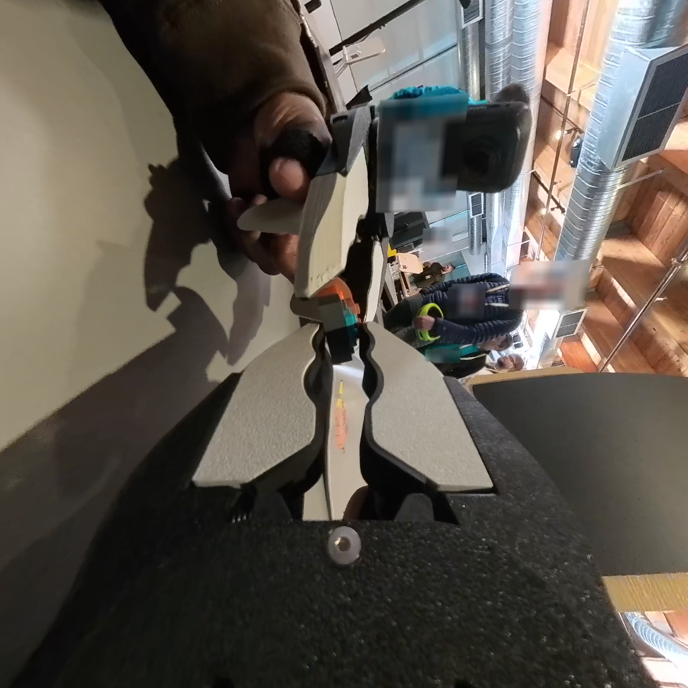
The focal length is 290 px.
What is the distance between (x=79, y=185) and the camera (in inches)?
4.81

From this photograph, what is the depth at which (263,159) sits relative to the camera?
0.574ft

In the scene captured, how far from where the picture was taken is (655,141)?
2099 millimetres

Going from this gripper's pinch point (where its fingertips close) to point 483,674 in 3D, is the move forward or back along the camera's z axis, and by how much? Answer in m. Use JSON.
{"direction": "back", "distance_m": 0.107}

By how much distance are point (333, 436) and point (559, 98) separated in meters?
5.229

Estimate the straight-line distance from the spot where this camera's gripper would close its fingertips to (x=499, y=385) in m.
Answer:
0.496

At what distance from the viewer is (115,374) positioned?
0.117 meters

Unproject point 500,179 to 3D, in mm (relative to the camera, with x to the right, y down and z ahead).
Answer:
(96, -101, 177)

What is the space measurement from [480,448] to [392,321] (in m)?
1.706

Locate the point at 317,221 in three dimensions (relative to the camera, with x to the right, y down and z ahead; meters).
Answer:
(-0.011, -0.049, 0.116)

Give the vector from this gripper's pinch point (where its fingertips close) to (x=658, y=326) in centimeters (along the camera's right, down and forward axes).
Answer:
(314.6, -16.9, 273.9)

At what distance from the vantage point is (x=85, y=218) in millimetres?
121

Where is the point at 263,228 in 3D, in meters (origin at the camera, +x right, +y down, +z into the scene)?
(-0.038, -0.054, 0.135)

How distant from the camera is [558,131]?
3.762 m

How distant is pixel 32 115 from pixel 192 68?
3.87 inches

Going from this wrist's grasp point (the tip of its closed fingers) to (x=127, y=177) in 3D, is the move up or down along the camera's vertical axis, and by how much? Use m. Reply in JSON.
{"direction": "up", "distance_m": 0.076}

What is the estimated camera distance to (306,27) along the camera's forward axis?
317 mm

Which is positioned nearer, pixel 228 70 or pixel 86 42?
pixel 86 42

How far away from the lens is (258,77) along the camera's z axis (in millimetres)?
173

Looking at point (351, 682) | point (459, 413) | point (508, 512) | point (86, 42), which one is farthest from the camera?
point (86, 42)

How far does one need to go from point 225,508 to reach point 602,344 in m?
5.187

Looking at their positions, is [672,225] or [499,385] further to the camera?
[672,225]

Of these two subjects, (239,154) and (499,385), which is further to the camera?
(499,385)

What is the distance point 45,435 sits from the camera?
9.2 cm

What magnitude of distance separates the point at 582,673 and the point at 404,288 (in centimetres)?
362.4

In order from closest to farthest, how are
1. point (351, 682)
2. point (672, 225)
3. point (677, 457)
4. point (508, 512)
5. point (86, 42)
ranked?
point (351, 682), point (508, 512), point (86, 42), point (677, 457), point (672, 225)

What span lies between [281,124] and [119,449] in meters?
0.186
